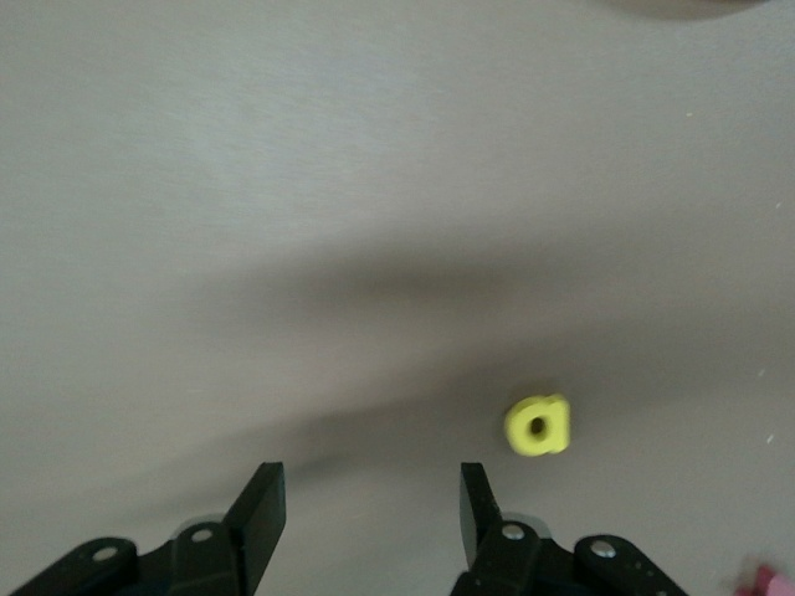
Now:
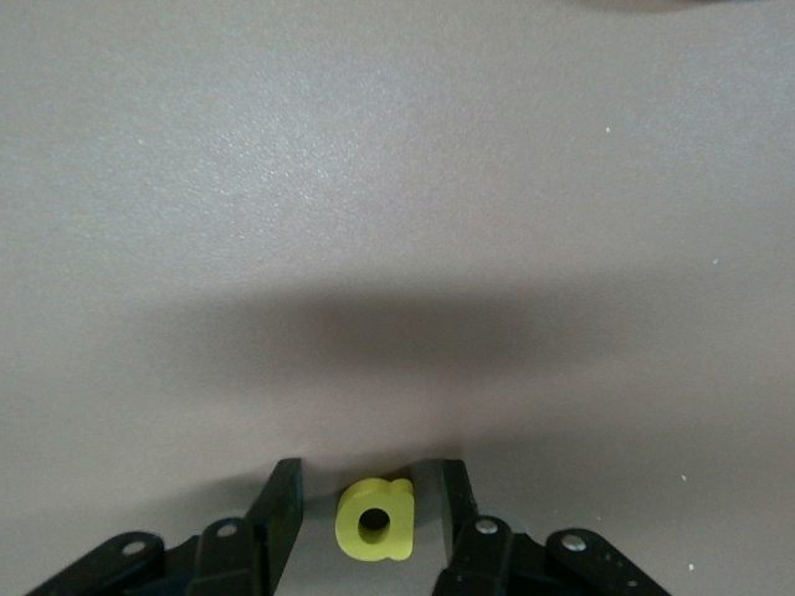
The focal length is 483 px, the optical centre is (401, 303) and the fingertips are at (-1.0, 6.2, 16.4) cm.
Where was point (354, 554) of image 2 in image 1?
[525, 452]
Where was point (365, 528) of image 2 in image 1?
[531, 432]
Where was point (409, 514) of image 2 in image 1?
[563, 418]
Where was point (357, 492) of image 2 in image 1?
[524, 406]
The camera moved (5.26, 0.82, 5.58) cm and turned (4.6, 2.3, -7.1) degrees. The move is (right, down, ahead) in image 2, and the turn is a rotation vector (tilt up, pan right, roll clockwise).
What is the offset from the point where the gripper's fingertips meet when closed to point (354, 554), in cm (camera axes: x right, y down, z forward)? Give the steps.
Same point in image 1: (525, 452)
Lens distortion: small
With the camera's turn undone = (525, 452) rotated by (-4.6, -2.3, 7.1) degrees = (486, 507)
Shift in x = 486 - 354 = 132 px
Pixels from centre = 486 - 401 = 85 px
Depth = (focal length × move right - pixels from centre × move ahead) / shift = (483 × 5.26 - 85 × 5.58) / 132 = (2540.58 - 474.3) / 132 = 2066.28 / 132 = 15.7 cm
Right of the camera = (x - centre x) × depth / focal length = (354 - 401) × 15.7 / 483 = -1.5 cm
Down from the camera = (y - centre y) × depth / focal length = (554 - 303) × 15.7 / 483 = 8.2 cm
Offset = (right, down, depth) - fingertips = (-1.5, 8.2, 15.7) - (-1.0, 6.2, 16.4) = (-0.5, 2.0, -0.7) cm
Between the fingers? no
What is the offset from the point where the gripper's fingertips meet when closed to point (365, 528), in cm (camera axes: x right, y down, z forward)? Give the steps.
Same point in image 1: (531, 432)
Lens distortion: small
With the camera's turn undone = (531, 432) rotated by (-4.6, -2.3, 7.1) degrees = (494, 487)
Shift in x = 494 - 365 = 129 px
Pixels from centre = 494 - 401 = 93 px
Depth = (focal length × move right - pixels from centre × move ahead) / shift = (483 × 5.26 - 93 × 5.58) / 129 = (2540.58 - 518.94) / 129 = 2021.64 / 129 = 15.7 cm
Right of the camera = (x - centre x) × depth / focal length = (365 - 401) × 15.7 / 483 = -1.2 cm
Down from the camera = (y - centre y) × depth / focal length = (528 - 303) × 15.7 / 483 = 7.3 cm
Offset = (right, down, depth) - fingertips = (-1.2, 7.3, 15.7) - (-1.0, 6.2, 16.4) = (-0.2, 1.1, -0.7) cm
Between the fingers? maybe
